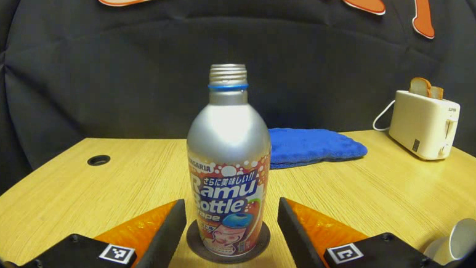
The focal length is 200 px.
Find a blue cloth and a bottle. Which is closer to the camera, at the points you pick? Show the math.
Blue cloth: at (303, 146), depth: about 34.2 cm
Bottle: at (229, 143), depth: about 10.8 cm
Depths: 10.8 < 34.2
Closer to the camera: bottle
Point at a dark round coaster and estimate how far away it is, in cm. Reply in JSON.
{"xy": [193, 236], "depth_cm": 16.6}
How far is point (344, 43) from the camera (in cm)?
38.6
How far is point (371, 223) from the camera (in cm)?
15.7
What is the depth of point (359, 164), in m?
0.312
